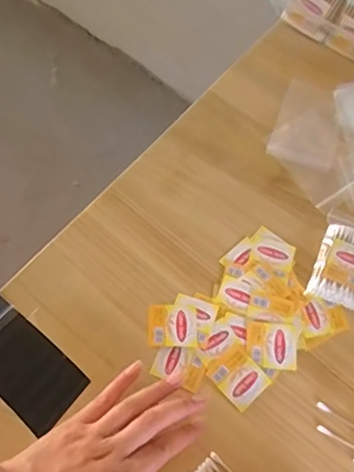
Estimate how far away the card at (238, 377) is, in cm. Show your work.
Edge pixels: (215, 358), (253, 401)
Real size ~ 4.9 cm
Size in pixels = sqrt((253 - 215)**2 + (401 - 358)**2) = 57 px
Focal length ~ 540 px
Depth = focal length * real size / size in pixels = 540 * 4.9 / 57 = 46.4 cm
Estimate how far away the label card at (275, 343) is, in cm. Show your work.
Edge pixels: (246, 346), (298, 345)
Real size ~ 4.5 cm
Size in pixels = sqrt((298 - 246)**2 + (346 - 345)**2) = 52 px
Depth = focal length * real size / size in pixels = 540 * 4.5 / 52 = 46.7 cm
